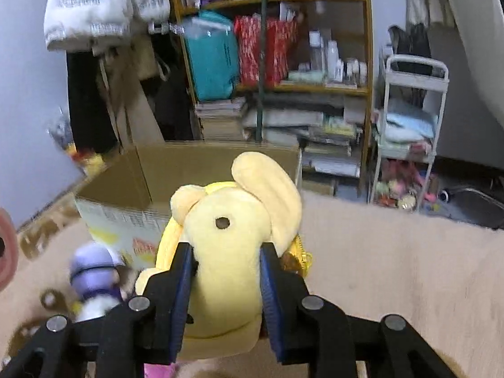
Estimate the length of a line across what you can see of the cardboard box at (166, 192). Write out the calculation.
Actual span ≈ 23.3 cm
Edges: (92, 235), (252, 144)
Span in the image = √((252 - 92)² + (235 - 144)²) = 184 px
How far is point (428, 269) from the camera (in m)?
0.268
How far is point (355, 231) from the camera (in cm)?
35.0
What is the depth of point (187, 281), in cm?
9.8
